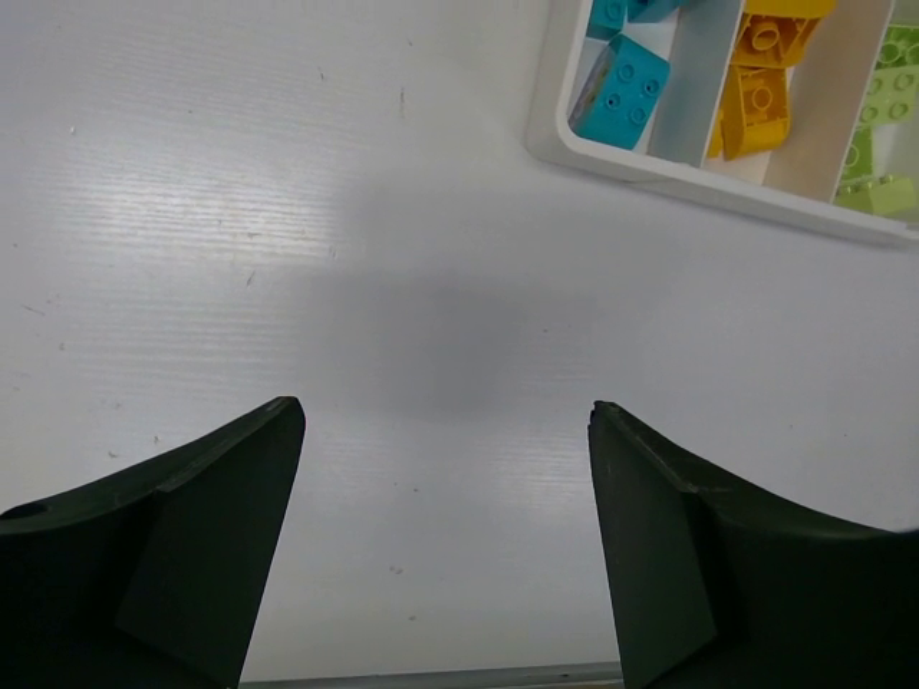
| lateral correction for the orange-yellow lego located at column 777, row 27 | right |
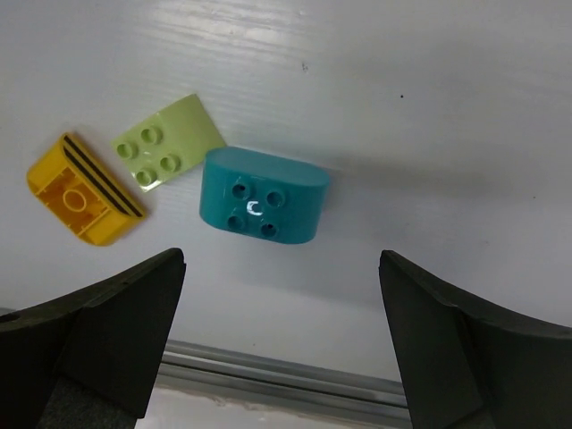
| lateral correction for the light green rounded lego | left |
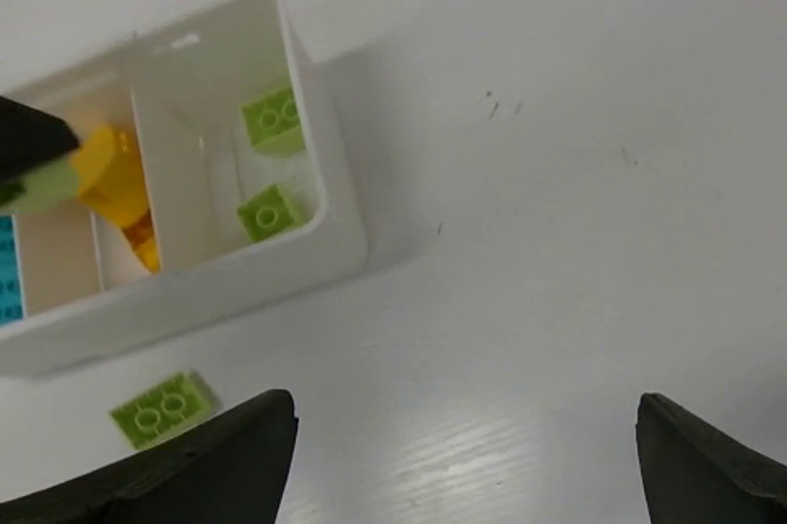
| lateral correction for the green brick located at column 273, row 209 | left |
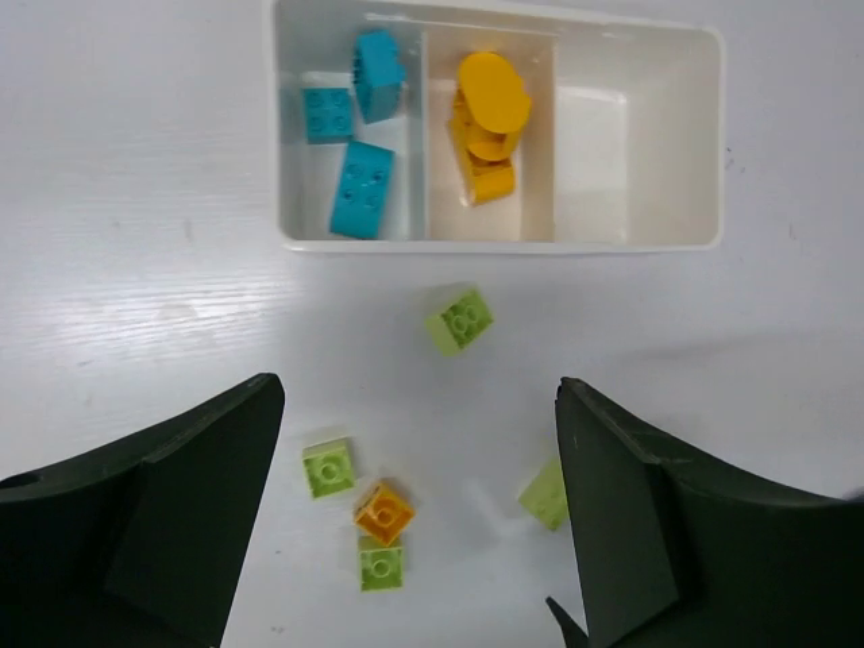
| lateral correction for the small green brick located at column 328, row 466 | left |
